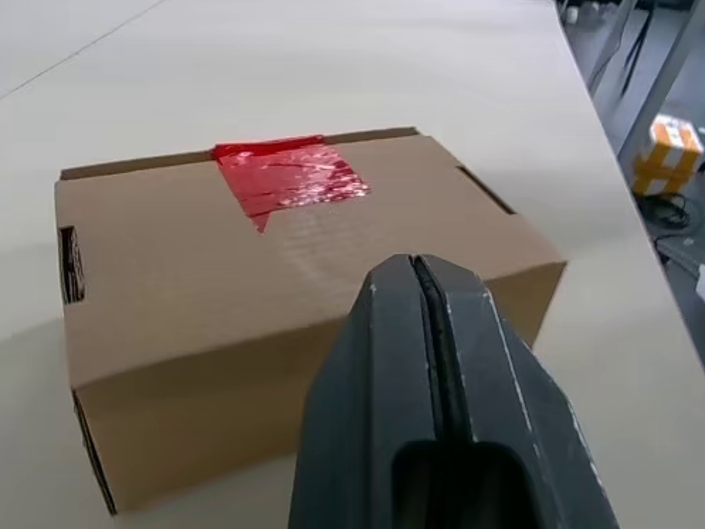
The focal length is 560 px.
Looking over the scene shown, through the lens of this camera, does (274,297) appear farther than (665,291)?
No

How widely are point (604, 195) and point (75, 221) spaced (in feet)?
0.871

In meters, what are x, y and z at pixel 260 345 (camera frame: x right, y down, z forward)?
(-0.021, 0.018, 0.131)

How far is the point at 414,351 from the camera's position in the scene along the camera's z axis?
0.067m

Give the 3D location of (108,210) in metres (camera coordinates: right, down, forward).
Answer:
(-0.071, -0.016, 0.165)

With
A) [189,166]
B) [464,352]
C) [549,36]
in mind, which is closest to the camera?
[464,352]

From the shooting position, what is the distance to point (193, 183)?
0.600 ft

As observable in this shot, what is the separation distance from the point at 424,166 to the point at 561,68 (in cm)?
31.9

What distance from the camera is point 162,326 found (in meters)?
0.127

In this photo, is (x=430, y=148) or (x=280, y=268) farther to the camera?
(x=430, y=148)

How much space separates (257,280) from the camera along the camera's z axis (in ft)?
0.471

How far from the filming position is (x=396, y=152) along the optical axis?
0.209 m

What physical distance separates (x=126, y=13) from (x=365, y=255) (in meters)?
0.417

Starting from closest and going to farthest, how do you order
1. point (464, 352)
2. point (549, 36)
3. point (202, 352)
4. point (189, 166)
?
point (464, 352), point (202, 352), point (189, 166), point (549, 36)

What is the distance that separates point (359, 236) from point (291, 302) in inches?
1.46

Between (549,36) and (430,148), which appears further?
(549,36)

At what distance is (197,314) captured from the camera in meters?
0.132

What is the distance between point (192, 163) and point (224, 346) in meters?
0.089

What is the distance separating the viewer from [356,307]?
3.04 inches

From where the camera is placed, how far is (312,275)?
0.484 feet

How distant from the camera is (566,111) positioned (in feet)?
1.280

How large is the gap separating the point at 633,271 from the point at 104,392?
228 millimetres

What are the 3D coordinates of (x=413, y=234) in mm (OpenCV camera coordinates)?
(18, -9, 168)
